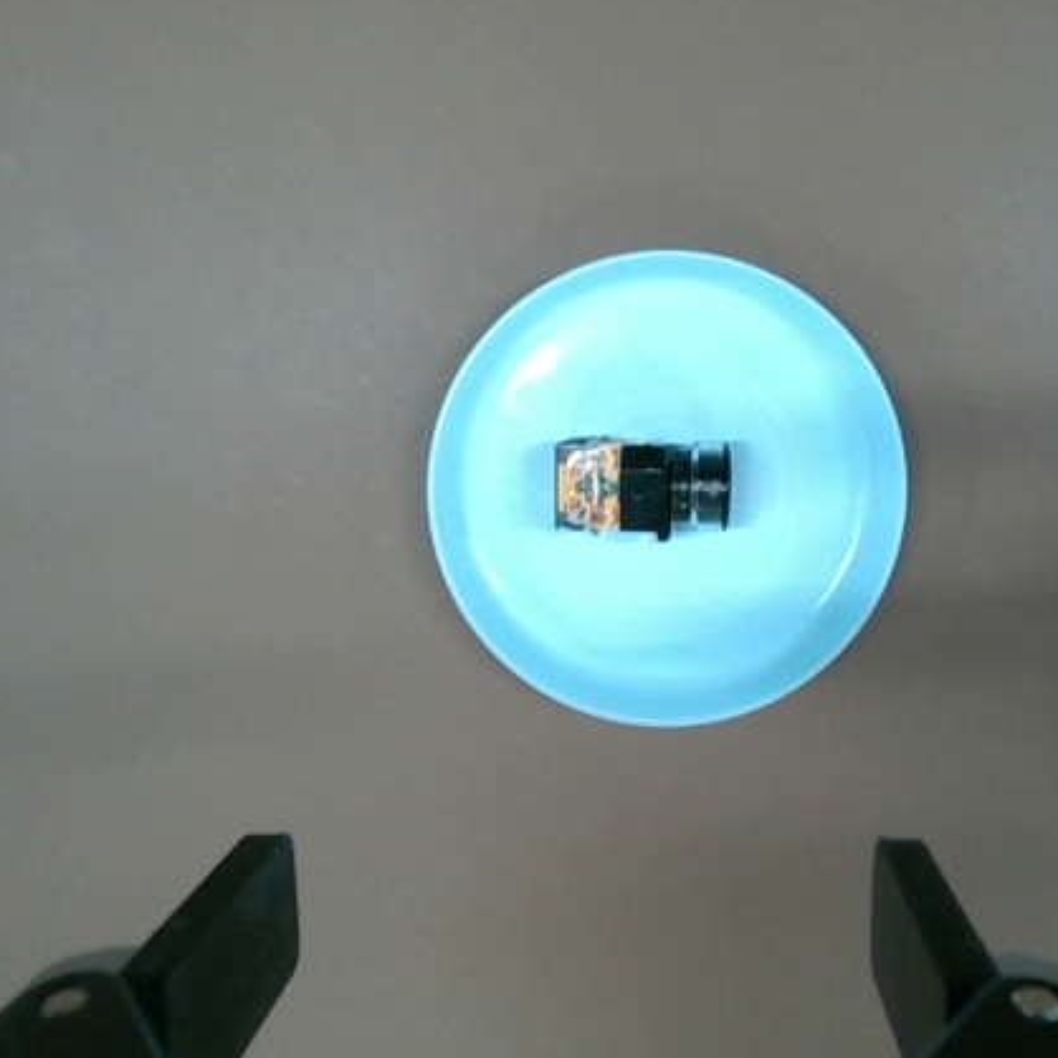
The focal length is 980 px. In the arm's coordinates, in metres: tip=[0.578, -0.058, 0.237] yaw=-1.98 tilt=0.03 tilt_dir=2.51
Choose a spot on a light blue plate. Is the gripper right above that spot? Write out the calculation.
Light blue plate: at (664, 345)
Going straight down, the gripper lands at: (624, 608)
Offset right in the image ~ 0.018 m
Offset up in the image ~ 0.105 m
Image right, in the arm's axes = (cos(yaw), sin(yaw)) = (cos(-1.98), sin(-1.98)) = (-0.398, -0.917)
Image up, in the arm's axes = (-sin(yaw), cos(yaw)) = (0.917, -0.398)
Move = offset right * image right + offset up * image up = 0.018 * (-0.398, -0.917) + 0.105 * (0.917, -0.398) = (0.089, -0.058) m
Target = tip + move = (0.578, -0.058) + (0.089, -0.058) = (0.667, -0.116) m
Distance to move = sqrt(0.089**2 + (-0.058)**2) = 0.106 m
Lined up (within 0.02 m)? 0.106 >= 0.02, so no
